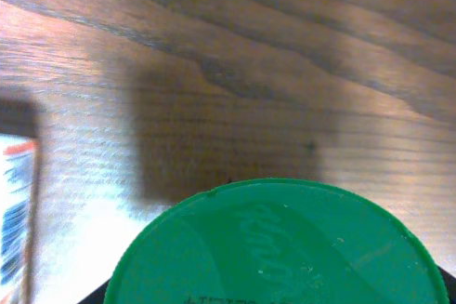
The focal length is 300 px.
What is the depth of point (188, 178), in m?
0.121
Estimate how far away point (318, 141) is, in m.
0.132
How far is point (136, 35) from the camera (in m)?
0.106
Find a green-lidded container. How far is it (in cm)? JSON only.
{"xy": [275, 253], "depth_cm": 6.1}
